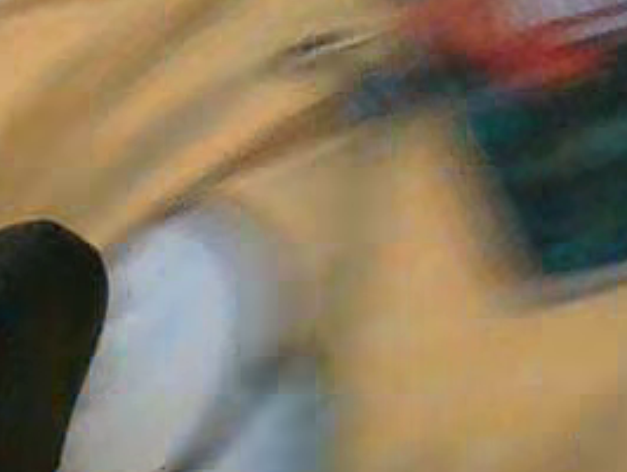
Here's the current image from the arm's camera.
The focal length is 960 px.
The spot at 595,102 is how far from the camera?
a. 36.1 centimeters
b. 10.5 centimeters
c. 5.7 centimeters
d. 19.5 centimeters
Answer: a.
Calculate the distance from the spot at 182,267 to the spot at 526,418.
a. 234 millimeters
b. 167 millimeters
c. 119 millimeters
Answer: c.
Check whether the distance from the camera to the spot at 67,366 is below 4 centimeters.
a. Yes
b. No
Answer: b.
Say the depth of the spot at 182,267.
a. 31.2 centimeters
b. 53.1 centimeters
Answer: a.
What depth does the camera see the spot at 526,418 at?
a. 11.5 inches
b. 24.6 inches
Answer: a.
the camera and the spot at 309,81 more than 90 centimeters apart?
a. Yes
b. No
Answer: b.
